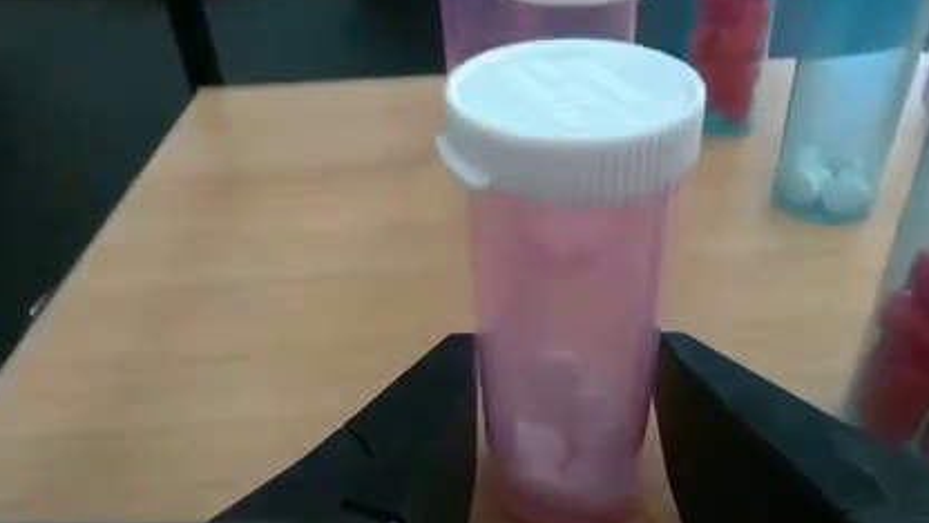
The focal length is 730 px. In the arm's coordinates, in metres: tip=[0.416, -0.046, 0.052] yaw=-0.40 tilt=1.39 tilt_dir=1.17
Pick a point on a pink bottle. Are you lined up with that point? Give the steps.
Pink bottle: at (570, 276)
Going straight down, the gripper lands at: (585, 370)
Error right in the image ≈ -0.004 m
Error up in the image ≈ -0.021 m (as if seen from straight overhead; perspective puts the point's pixel above the landing spot)
Image right, in the arm's axes = (cos(yaw), sin(yaw)) = (cos(-0.40), sin(-0.40)) = (0.921, -0.389)
Image up, in the arm's axes = (-sin(yaw), cos(yaw)) = (0.389, 0.921)
Move = error right · image right + error up · image up = -0.004 · (0.921, -0.389) + (-0.021) · (0.389, 0.921) = (-0.012, -0.018) m
New position = tip + move = (0.416, -0.046) + (-0.012, -0.018) = (0.404, -0.064) m
Distance to move = √((-0.012)² + (-0.018)²) = 0.022 m
Lined up (within 0.02 m)? 0.022 ≥ 0.02, so no
